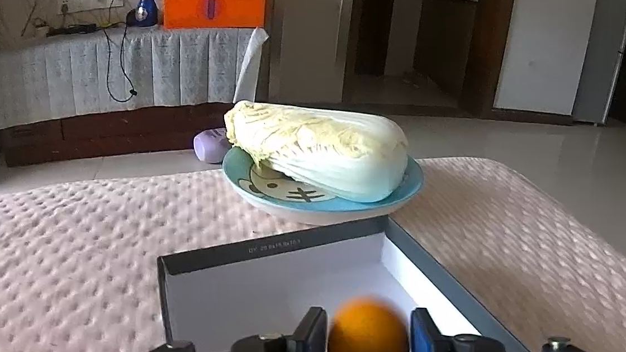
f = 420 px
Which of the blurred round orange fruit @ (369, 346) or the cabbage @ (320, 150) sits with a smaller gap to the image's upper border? The cabbage.
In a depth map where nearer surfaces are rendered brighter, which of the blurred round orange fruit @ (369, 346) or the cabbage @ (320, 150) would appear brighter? The blurred round orange fruit.
